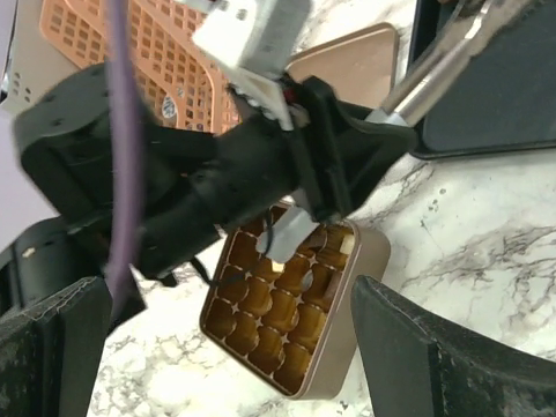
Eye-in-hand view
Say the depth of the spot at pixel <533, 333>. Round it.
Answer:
roughly 36 cm
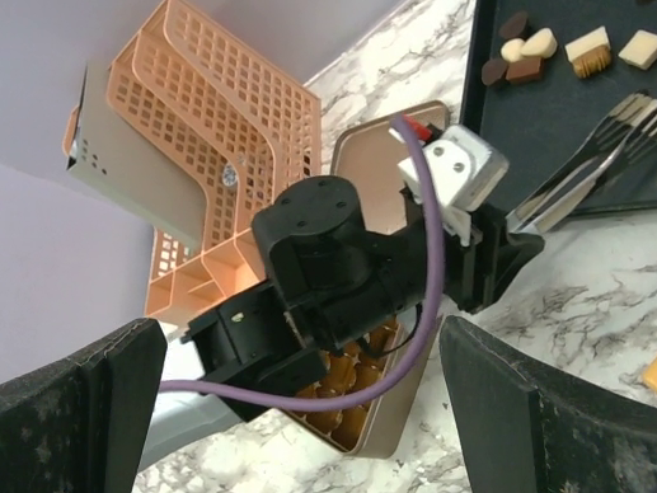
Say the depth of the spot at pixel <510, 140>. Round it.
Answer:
roughly 54 cm
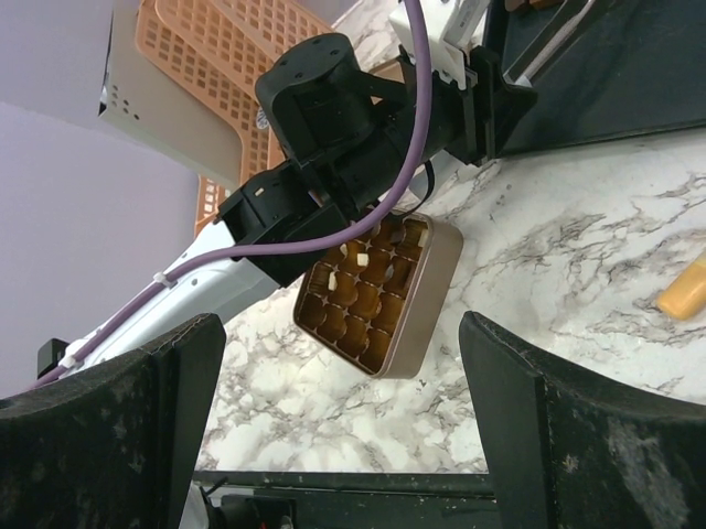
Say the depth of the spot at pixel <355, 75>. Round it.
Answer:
roughly 27 cm
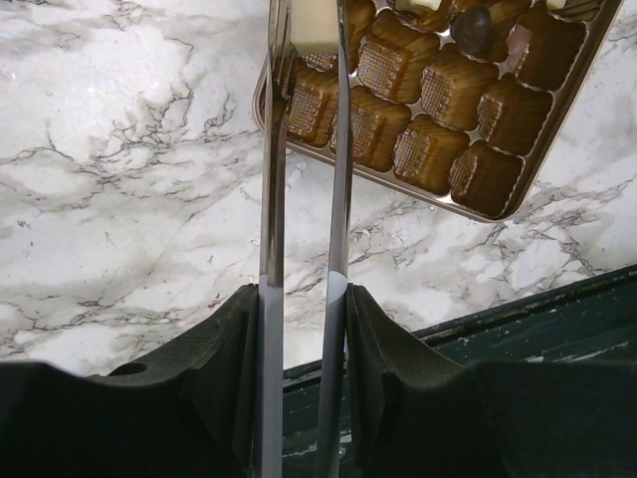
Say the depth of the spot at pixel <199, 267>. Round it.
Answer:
roughly 29 cm
